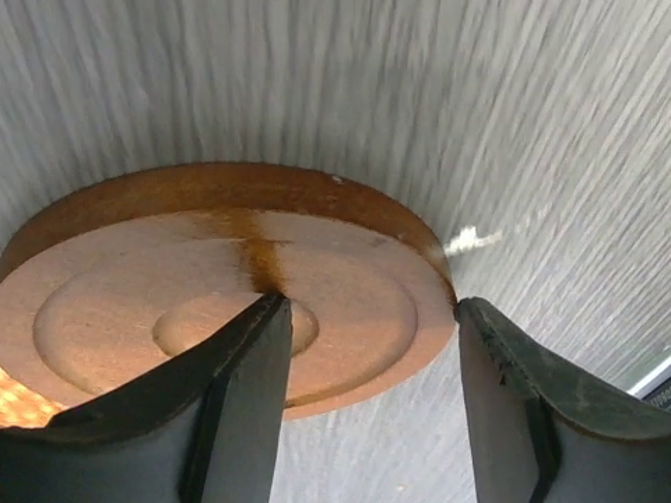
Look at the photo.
[request] Would you say the wood coaster @ [140, 296] sits under 0.07 m away from the camera? True or false?
[reply] false
[request] I'd like the distance from the camera to the point at [520, 478].
[reply] 0.077 m
[request] Now determine: the point at [494, 141] or the point at [172, 14], which is farther from the camera?
[reply] the point at [494, 141]
